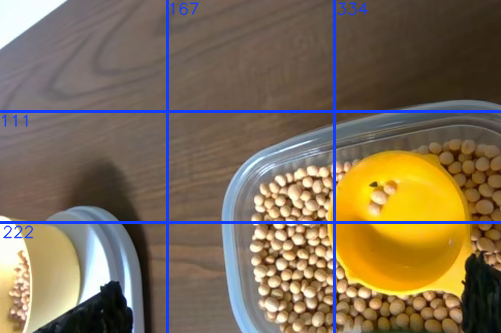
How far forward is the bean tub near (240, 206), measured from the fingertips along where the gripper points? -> About 97 mm, forward only.
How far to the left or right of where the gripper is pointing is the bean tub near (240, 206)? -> Looks like 25 mm to the left.
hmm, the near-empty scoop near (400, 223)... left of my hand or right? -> Going by the photo, right.
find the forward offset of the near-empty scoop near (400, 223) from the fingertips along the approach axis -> Looks like 79 mm.
